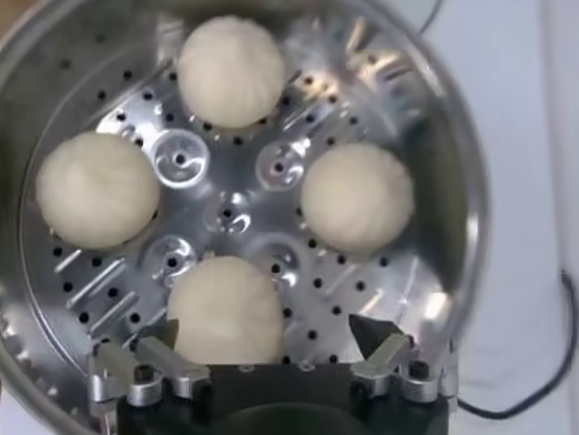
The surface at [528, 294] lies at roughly 481 millimeters from the camera.
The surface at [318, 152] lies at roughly 304 millimeters from the camera.
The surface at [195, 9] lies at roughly 281 millimeters from the camera.
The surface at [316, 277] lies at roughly 297 millimeters from the camera.
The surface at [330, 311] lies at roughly 296 millimeters from the camera.
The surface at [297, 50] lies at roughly 309 millimeters from the camera.
